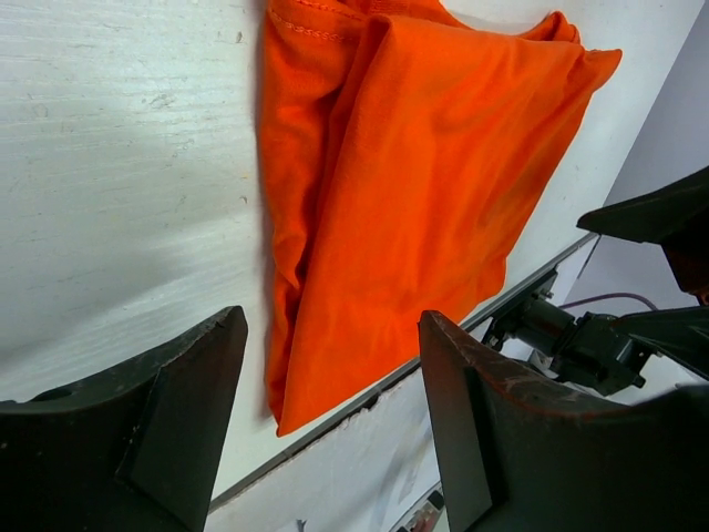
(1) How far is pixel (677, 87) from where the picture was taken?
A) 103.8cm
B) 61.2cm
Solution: B) 61.2cm
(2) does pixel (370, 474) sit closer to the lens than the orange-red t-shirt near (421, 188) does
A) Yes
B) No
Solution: B) No
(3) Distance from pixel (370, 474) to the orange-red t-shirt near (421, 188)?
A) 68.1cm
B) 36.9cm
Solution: B) 36.9cm
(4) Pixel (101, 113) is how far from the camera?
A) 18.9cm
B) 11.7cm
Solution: B) 11.7cm
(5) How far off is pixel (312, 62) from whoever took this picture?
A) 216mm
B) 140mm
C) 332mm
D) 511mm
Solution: B) 140mm
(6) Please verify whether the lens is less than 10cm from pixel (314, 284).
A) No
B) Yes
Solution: A) No
